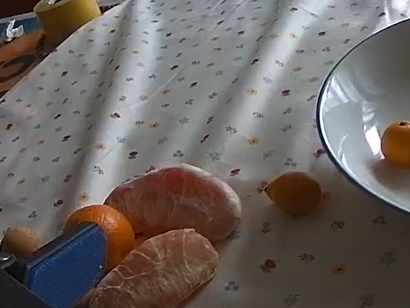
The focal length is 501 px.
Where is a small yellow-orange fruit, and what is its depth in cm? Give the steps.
Location: (404, 143)
Opposite edges: (401, 121), (404, 168)
Apparent span = √((404 − 401)² + (168 − 121)²) = 47 px
Physical span ≈ 2.6 cm
Depth = focal length × physical span ÷ apparent span = 501 × 2.6 ÷ 47 = 27.7 cm
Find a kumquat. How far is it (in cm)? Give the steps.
Location: (295, 193)
Opposite edges: (278, 176), (313, 211)
Apparent span = √((313 − 278)² + (211 − 176)²) = 49 px
Physical span ≈ 2.7 cm
Depth = focal length × physical span ÷ apparent span = 501 × 2.7 ÷ 49 = 27.6 cm
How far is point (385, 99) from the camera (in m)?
0.310
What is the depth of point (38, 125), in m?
0.423
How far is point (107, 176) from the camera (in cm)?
33.1
